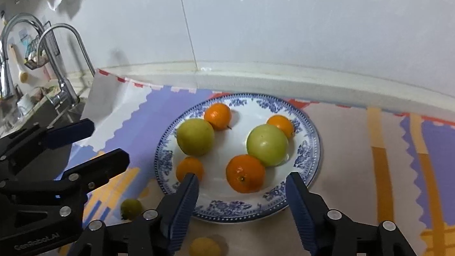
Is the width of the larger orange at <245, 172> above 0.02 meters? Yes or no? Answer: Yes
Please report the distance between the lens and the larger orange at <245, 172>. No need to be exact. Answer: 0.19 meters
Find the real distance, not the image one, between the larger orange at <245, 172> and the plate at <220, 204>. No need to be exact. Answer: 0.05 meters
